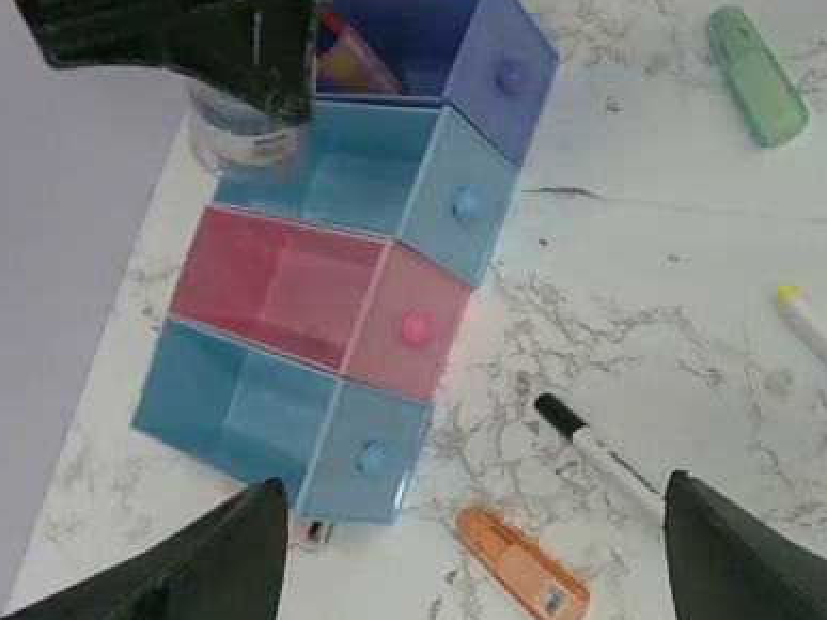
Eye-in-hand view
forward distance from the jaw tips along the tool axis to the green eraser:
11.3in
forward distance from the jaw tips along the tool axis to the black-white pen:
5.8in
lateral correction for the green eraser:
Right
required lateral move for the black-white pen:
Right
